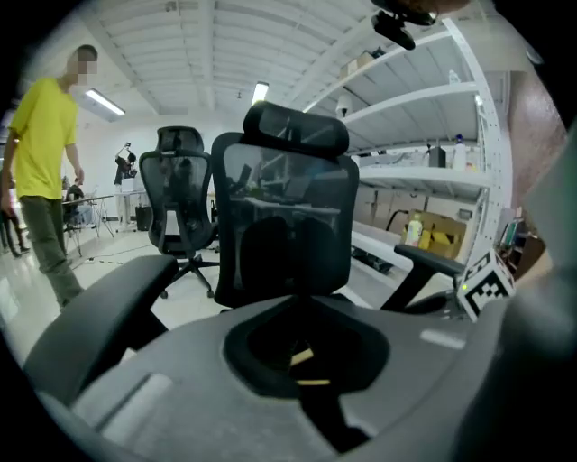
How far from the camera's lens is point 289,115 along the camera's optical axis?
0.36 m

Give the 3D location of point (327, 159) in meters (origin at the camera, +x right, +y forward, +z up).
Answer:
(0.117, 0.435, 0.247)

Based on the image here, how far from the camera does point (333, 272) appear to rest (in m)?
0.45

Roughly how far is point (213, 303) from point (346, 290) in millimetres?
929

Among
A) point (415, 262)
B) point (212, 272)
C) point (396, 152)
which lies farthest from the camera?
point (396, 152)

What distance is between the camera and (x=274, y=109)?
1.115 feet

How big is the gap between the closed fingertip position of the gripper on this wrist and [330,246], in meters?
0.35

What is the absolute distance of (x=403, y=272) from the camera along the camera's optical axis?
1459 millimetres

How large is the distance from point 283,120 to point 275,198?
0.26 metres

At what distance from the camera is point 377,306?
0.74 m

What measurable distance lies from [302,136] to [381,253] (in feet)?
2.04

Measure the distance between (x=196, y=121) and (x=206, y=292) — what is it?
3.45 metres

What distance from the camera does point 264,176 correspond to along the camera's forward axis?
366mm

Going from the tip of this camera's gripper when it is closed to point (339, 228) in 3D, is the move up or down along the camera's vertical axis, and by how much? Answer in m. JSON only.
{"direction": "up", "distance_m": 0.057}

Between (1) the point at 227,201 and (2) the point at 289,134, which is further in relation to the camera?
(2) the point at 289,134

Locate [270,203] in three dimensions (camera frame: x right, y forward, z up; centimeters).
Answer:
(-6.5, 37.5, 7.4)

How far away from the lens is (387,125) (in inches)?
26.16

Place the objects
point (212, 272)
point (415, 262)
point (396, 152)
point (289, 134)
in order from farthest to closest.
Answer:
1. point (396, 152)
2. point (212, 272)
3. point (289, 134)
4. point (415, 262)

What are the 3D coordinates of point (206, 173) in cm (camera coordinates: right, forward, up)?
(-51.9, 68.5, 33.2)

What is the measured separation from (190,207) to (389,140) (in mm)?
1565

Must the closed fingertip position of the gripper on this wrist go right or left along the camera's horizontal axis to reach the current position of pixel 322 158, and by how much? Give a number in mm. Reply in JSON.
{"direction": "right", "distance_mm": 89}

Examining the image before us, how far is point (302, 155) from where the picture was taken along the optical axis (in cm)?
40.8

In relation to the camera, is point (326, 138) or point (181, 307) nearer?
point (326, 138)

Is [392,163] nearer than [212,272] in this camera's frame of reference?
No

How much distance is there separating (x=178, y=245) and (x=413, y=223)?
1.31 metres

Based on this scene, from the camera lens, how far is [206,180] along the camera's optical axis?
704 mm

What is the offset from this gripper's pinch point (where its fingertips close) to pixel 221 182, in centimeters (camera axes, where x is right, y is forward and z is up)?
(-19.8, 20.9, 17.6)
